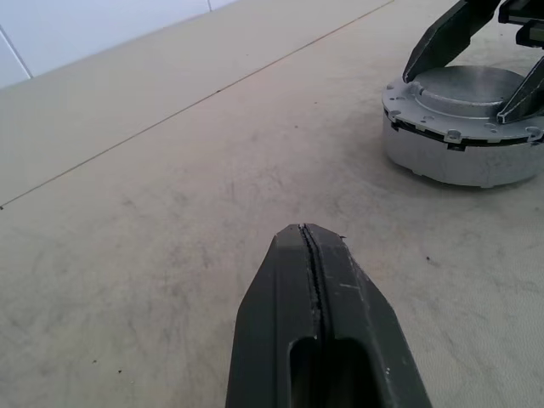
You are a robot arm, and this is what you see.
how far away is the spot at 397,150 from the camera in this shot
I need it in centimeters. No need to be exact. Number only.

20

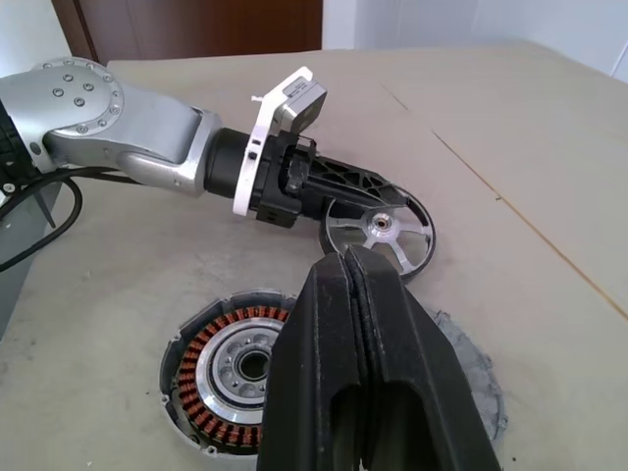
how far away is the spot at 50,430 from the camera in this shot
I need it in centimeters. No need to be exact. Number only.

19

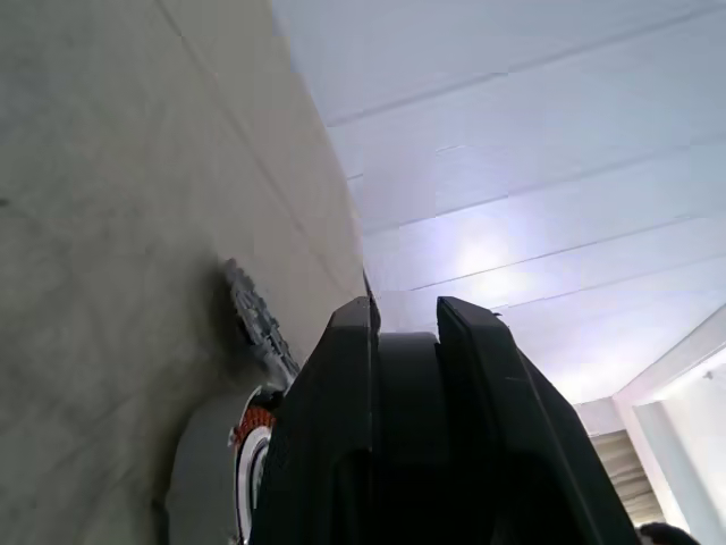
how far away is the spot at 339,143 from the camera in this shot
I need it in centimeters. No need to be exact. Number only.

90

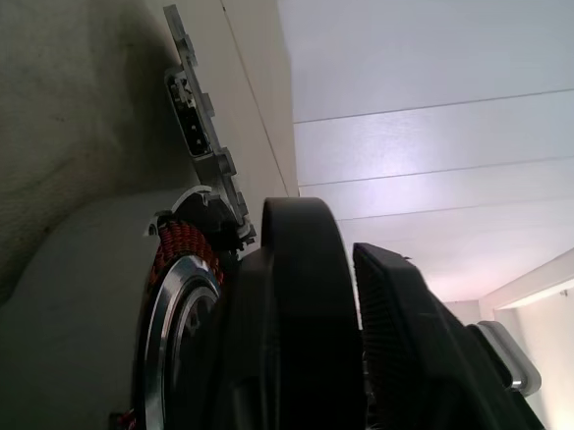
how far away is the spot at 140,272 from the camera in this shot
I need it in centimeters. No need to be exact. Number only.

7

